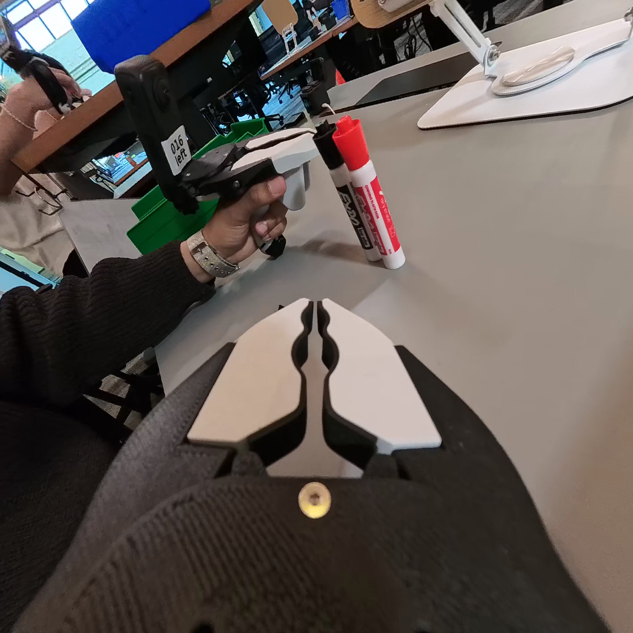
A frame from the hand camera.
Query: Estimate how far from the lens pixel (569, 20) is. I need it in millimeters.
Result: Around 348 mm.
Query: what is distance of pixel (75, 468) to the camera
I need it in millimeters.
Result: 263 mm.
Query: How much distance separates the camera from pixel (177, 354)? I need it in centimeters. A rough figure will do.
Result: It's 33 cm away.
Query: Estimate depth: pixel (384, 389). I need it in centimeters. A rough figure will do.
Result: 8 cm from the camera.
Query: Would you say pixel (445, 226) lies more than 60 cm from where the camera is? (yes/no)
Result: no
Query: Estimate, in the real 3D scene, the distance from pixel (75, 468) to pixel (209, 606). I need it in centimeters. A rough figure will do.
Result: 33 cm
